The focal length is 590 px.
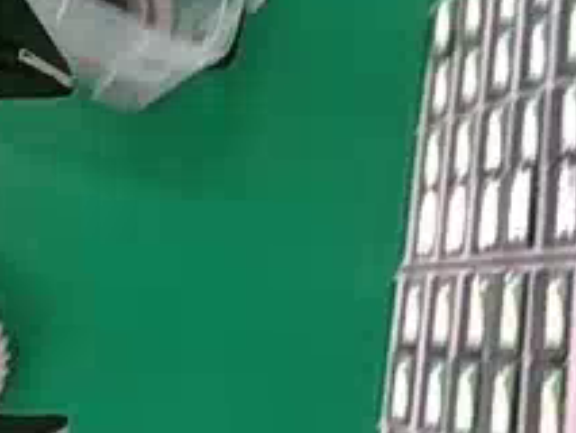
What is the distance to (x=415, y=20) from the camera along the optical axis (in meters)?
0.702

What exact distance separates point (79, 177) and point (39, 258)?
71mm

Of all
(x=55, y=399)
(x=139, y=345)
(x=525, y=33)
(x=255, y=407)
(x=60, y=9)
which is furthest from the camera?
(x=525, y=33)

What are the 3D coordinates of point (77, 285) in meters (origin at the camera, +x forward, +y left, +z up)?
(0.462, 0.162, -0.054)

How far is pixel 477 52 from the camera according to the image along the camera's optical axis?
24.51 inches

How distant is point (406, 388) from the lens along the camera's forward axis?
0.572 meters

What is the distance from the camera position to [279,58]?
591 mm

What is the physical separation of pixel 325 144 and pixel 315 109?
3.7 cm

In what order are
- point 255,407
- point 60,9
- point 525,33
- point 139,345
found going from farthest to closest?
point 525,33, point 255,407, point 139,345, point 60,9

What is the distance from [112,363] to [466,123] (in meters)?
0.418

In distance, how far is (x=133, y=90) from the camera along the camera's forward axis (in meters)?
0.458

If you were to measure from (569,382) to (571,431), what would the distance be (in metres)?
0.037

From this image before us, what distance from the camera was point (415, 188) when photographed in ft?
2.149

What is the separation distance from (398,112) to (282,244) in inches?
8.78

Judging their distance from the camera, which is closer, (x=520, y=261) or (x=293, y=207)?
(x=520, y=261)

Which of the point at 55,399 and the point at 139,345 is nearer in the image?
the point at 55,399

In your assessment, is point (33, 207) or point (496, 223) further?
point (496, 223)

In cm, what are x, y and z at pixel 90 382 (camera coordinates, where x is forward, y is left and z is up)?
(45.7, 15.3, -13.0)

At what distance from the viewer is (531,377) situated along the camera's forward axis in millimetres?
459

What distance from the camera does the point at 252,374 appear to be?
1.740 ft

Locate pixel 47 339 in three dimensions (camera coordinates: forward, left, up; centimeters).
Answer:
(44.6, 18.0, -9.3)

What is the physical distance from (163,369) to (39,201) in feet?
0.541

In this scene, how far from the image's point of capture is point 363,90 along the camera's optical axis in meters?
0.646
